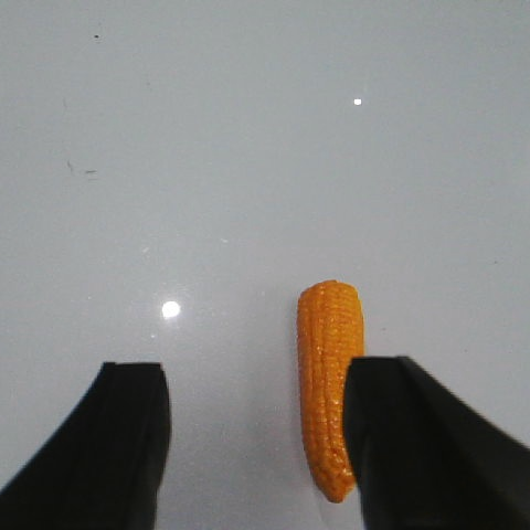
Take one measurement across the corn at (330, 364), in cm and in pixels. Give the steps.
Real span: about 13.4 cm
Edges: (330, 281), (330, 500)
Apparent span = 500 - 281 = 219 px
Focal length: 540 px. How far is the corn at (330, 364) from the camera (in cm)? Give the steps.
Depth = focal length * real span / apparent span = 540 * 13.4 / 219 = 33.0 cm
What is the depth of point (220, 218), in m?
0.457
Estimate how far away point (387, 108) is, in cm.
53.9
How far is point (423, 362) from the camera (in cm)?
37.3
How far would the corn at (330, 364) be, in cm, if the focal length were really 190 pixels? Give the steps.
Depth = focal length * real span / apparent span = 190 * 13.4 / 219 = 11.6 cm
